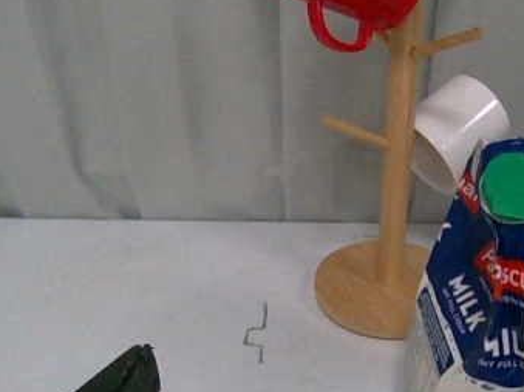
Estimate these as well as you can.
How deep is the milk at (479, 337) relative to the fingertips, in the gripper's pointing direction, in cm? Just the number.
16.1
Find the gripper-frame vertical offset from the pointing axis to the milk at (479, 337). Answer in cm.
down: 13.5
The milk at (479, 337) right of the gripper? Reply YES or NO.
YES.
